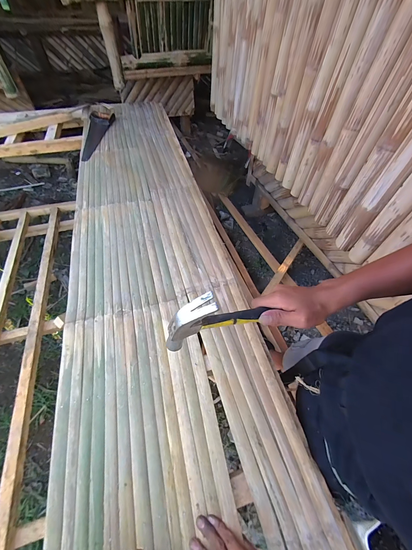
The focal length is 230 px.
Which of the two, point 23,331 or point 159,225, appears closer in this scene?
point 159,225

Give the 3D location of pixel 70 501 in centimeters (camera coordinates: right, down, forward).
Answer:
(-23.4, 39.1, 39.0)

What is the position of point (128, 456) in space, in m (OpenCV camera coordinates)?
(-0.146, 0.340, 0.422)

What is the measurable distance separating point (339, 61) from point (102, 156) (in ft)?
3.182

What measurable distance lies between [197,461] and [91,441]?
209 millimetres

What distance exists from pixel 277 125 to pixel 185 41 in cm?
178.7

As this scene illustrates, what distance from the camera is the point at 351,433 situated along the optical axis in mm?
307

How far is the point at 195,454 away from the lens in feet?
1.390

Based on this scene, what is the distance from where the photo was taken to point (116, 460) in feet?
1.387

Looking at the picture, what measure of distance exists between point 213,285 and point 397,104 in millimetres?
647

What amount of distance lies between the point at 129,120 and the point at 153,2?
3.832ft

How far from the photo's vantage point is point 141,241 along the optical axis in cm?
75.3

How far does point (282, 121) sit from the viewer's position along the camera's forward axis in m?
0.930

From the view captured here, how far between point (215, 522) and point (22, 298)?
1775 mm

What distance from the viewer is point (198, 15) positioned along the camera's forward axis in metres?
1.805

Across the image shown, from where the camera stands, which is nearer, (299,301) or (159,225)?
(299,301)

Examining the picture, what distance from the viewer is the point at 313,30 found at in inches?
28.81

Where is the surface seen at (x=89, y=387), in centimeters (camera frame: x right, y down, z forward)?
(-25.5, 24.5, 49.1)

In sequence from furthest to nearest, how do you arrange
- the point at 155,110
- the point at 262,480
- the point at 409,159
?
the point at 155,110, the point at 409,159, the point at 262,480

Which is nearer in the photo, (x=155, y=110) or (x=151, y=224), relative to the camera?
(x=151, y=224)

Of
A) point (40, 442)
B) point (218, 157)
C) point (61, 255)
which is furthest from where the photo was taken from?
point (218, 157)

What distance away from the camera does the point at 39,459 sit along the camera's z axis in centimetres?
103.8

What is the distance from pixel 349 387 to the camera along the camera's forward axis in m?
0.321
